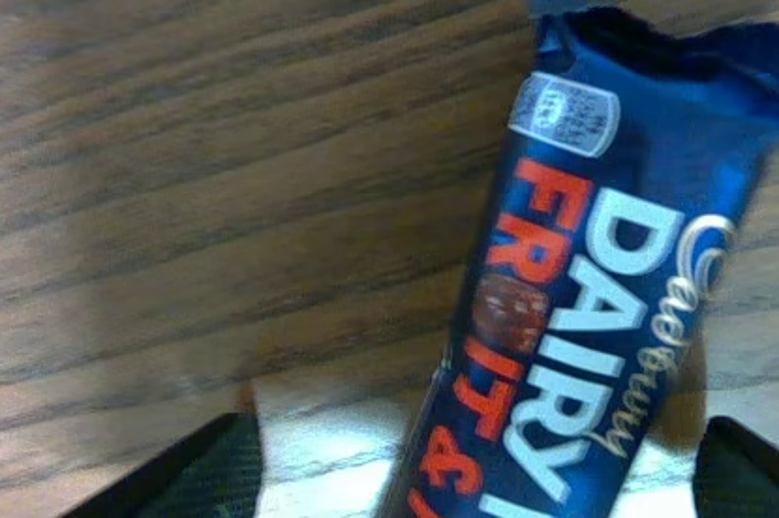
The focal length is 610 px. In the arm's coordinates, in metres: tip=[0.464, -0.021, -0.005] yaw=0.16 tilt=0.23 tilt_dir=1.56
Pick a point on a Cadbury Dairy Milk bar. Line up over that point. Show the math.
Cadbury Dairy Milk bar: pixel (652, 117)
Spot straight below the gripper: (466, 447)
Offset right in the picture ≈ 0.020 m
Offset up in the picture ≈ 0.051 m
Picture right, in the arm's axes = (cos(yaw), sin(yaw)) = (cos(0.16), sin(0.16)) = (0.987, 0.159)
Picture up, in the arm's axes = (-sin(yaw), cos(yaw)) = (-0.159, 0.987)
Move = offset right × picture right + offset up × picture up = 0.020 × (0.987, 0.159) + 0.051 × (-0.159, 0.987) = (0.012, 0.054) m
Goal = tip + move = (0.464, -0.021) + (0.012, 0.054) = (0.476, 0.033) m
Distance to move = √(0.012² + 0.054²) = 0.055 m
Lined up before moving (within 0.02 m)? 0.055 ≥ 0.02, so no
